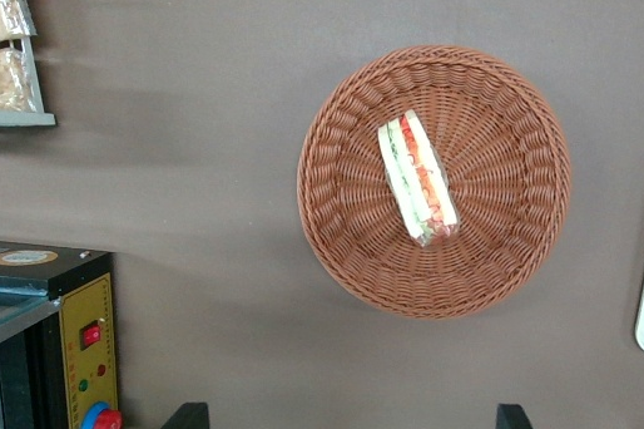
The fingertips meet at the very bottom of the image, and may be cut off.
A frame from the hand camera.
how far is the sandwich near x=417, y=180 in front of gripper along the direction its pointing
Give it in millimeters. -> The sandwich near x=417, y=180: 329 mm.
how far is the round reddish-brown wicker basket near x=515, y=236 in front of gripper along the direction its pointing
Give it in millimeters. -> The round reddish-brown wicker basket near x=515, y=236: 409 mm.
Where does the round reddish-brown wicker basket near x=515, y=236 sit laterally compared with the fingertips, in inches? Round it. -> From here, 6 in to the right.
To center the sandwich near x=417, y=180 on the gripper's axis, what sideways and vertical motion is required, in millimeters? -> You'd move 38 mm to the right and 72 mm up.
